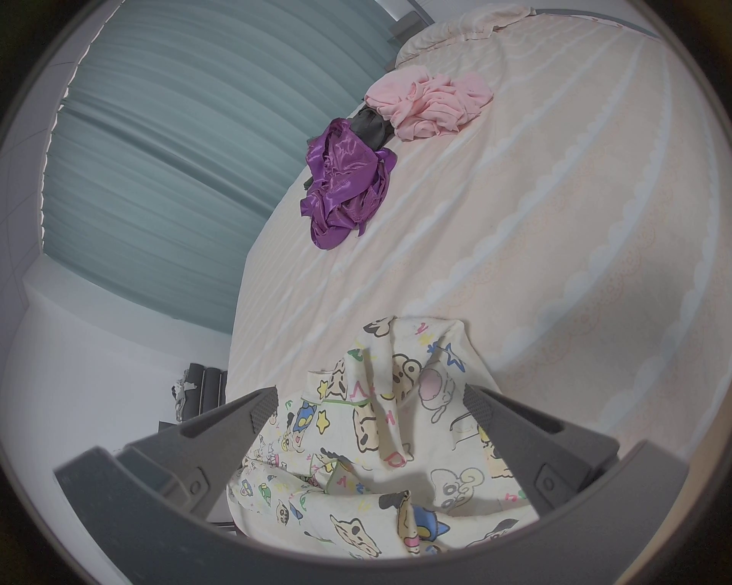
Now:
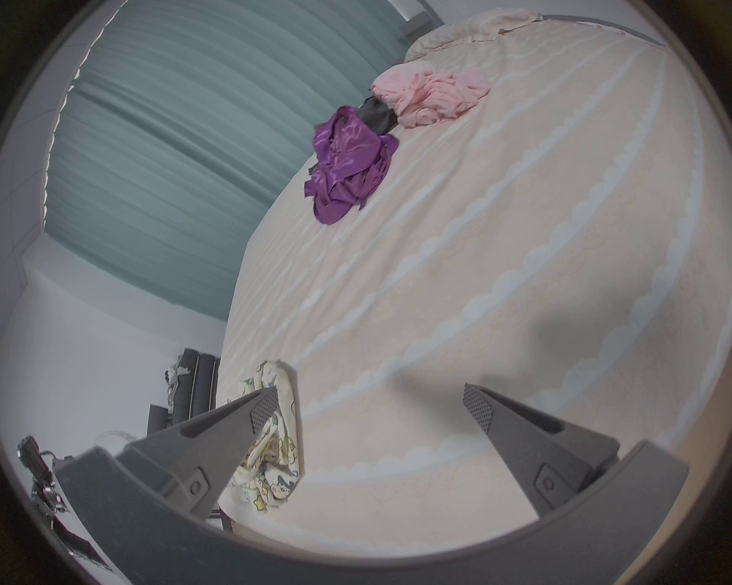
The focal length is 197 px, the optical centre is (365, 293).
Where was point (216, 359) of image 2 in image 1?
[222, 373]
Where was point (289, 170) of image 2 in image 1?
[284, 180]
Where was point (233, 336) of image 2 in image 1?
[238, 358]
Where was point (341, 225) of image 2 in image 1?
[341, 251]
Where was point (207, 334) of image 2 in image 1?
[212, 348]
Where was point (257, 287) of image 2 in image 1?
[259, 309]
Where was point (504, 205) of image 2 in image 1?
[517, 247]
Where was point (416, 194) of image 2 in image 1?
[419, 224]
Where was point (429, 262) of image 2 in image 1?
[437, 309]
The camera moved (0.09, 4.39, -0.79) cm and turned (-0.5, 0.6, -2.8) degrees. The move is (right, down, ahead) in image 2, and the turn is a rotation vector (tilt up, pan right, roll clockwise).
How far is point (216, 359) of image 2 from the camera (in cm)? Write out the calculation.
Same point in image 1: (222, 373)
Lens distortion: too large to triangulate
Depth ≈ 171.0 cm
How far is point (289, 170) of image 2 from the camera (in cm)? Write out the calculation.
Same point in image 1: (284, 180)
Lens distortion: too large to triangulate
Depth ≈ 125.9 cm
